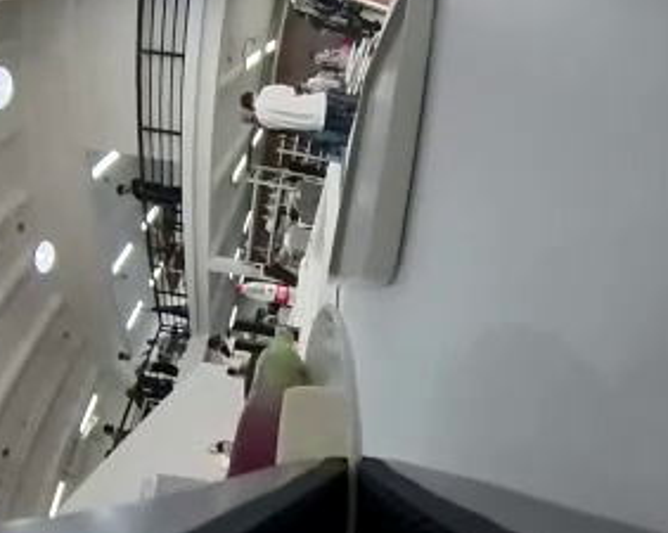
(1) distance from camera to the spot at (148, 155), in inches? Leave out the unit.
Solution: 213.9
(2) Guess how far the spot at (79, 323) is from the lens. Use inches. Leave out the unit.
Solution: 238.7
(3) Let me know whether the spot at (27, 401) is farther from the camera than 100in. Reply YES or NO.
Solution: YES
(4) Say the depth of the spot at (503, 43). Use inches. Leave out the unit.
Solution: 8.6
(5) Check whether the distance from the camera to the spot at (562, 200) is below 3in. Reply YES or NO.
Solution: NO
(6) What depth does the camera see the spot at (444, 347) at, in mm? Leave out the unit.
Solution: 232
